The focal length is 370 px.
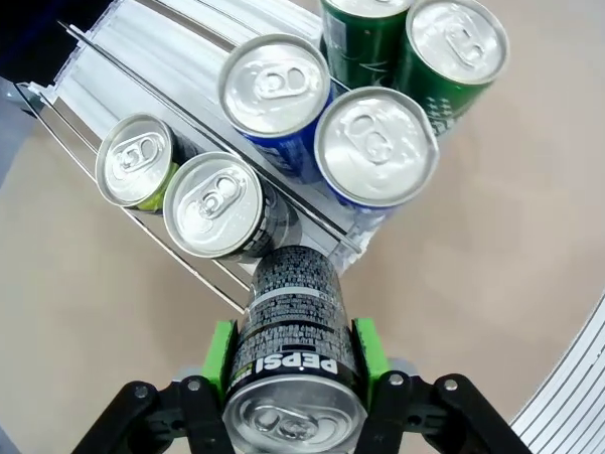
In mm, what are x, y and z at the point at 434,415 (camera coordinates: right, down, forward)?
(41, 58, 96)

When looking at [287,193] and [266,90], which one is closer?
[266,90]

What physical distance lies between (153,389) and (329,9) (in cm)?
17.8

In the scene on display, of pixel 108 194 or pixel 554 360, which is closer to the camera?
pixel 108 194

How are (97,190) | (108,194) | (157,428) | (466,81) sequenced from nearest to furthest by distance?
(157,428) → (466,81) → (108,194) → (97,190)

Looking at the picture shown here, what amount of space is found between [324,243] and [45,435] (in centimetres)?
42.8

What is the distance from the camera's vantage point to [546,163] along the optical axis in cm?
27.0

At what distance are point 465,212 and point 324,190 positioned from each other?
0.118m

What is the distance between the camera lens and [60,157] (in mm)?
322

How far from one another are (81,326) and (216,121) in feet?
0.816

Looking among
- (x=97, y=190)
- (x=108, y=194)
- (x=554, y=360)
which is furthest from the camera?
(x=97, y=190)

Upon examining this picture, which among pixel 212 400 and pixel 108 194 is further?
pixel 108 194

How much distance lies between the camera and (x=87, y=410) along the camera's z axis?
313 mm

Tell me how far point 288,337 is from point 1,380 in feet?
1.584

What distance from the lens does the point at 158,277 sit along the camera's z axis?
0.305 metres

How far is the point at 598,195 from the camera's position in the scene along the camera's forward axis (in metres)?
0.263

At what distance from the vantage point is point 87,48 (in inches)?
12.51

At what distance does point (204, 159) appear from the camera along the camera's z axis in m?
0.174

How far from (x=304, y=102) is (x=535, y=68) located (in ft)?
0.885

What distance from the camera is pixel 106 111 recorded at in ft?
1.023

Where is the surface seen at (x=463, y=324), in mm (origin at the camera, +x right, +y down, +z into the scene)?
(135, 82, 276)

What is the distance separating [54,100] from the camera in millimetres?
324

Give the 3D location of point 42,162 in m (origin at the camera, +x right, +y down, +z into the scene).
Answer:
(-0.289, -0.071, 0.325)
